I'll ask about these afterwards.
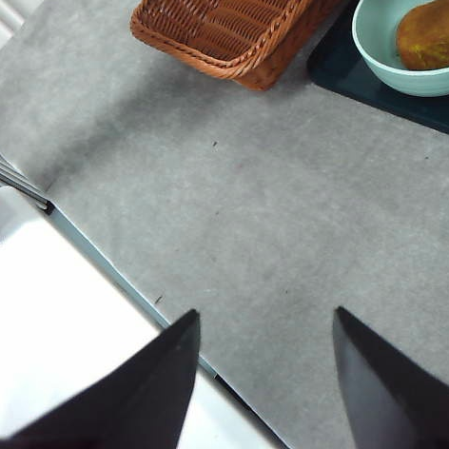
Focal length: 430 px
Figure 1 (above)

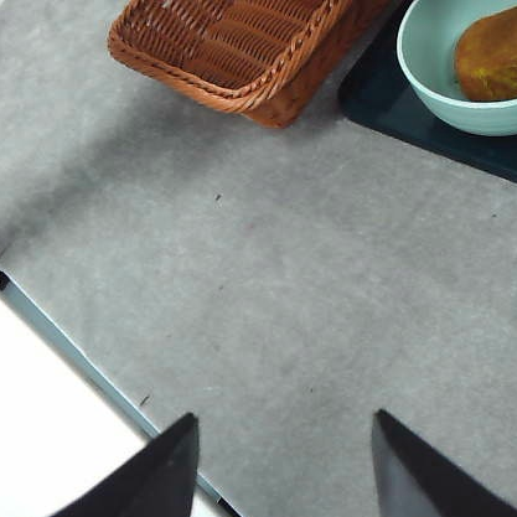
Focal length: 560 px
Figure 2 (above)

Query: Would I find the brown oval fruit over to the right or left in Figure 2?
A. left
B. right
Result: B
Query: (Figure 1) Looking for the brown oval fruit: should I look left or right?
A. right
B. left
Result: A
